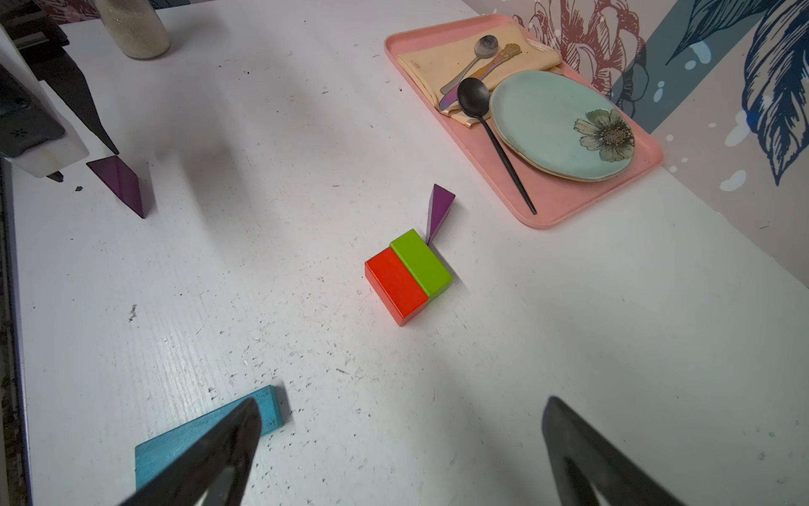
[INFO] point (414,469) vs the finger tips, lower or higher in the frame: Lower
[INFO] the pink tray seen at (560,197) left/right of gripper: Right
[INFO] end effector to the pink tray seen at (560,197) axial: 280 mm
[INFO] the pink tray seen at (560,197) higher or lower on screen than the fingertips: Higher
